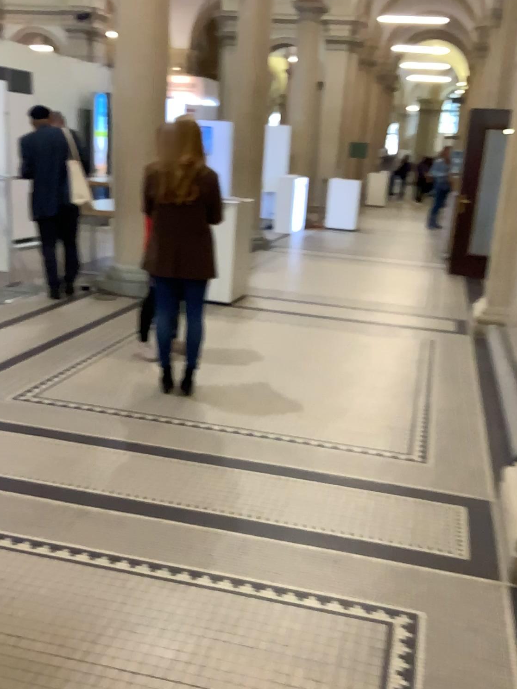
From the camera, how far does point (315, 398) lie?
466 cm

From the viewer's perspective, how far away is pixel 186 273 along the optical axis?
4.43 m

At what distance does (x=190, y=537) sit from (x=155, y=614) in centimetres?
52

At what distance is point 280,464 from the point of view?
3.70 metres

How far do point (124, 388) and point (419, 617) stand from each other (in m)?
2.59

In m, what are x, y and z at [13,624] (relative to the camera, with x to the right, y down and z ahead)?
(-0.78, 0.89, 2.37)

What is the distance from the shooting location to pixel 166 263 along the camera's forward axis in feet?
14.4

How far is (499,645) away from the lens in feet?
7.95

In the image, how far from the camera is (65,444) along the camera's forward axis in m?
3.80

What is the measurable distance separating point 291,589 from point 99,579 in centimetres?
68

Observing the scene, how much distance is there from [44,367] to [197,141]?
1.77 metres

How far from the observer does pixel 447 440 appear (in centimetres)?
417

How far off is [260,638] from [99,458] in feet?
5.08

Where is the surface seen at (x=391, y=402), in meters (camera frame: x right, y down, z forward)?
(0.84, 0.37, 4.69)

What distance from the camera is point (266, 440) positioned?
13.1 ft

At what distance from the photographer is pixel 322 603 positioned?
2.58 meters

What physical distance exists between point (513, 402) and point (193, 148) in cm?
252

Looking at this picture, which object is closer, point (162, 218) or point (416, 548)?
point (416, 548)

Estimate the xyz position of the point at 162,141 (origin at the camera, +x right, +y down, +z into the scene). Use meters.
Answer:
(-0.55, -1.17, 4.35)

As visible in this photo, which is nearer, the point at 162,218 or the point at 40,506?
the point at 40,506
